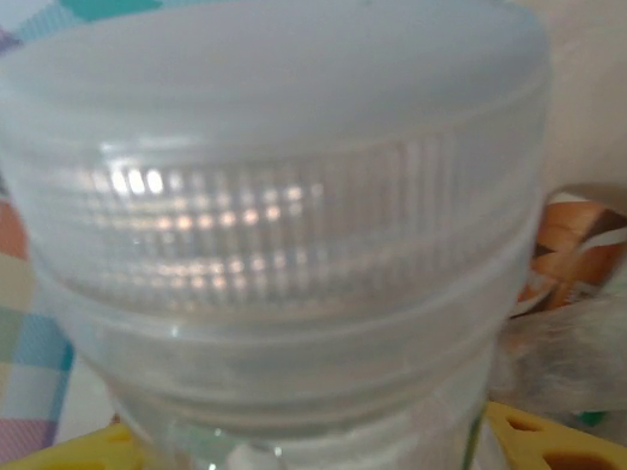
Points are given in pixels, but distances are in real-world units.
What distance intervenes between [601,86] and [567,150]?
0.06 m

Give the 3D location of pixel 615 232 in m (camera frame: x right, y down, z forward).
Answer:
(0.213, -0.002, 0.332)

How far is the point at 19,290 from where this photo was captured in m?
0.80

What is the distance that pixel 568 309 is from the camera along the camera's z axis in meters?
0.33

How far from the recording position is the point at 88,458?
0.07 meters

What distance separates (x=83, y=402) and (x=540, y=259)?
723 millimetres

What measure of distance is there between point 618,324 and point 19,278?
34.24 inches

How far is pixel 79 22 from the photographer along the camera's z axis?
0.47 metres

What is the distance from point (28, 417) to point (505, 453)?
92.4 cm

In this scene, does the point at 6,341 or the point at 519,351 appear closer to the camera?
the point at 519,351

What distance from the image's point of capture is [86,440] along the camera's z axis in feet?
0.24

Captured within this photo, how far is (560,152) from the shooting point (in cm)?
32.7

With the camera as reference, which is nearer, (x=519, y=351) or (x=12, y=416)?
(x=519, y=351)

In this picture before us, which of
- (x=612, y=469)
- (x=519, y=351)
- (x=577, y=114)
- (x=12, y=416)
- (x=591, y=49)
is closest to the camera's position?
(x=612, y=469)

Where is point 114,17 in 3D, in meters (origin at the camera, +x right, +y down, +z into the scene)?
(-0.194, -0.212, 0.465)

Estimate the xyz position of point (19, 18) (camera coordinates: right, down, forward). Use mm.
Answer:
(-295, -217, 477)

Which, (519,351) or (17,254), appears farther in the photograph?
(17,254)

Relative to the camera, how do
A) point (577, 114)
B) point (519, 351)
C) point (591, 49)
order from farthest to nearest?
point (519, 351) > point (577, 114) > point (591, 49)

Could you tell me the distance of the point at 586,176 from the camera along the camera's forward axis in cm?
34.6

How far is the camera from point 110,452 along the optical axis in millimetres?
70

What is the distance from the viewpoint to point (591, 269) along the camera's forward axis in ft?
1.10

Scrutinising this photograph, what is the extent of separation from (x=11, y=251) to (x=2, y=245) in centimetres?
1.6

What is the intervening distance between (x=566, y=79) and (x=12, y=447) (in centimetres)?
91.7
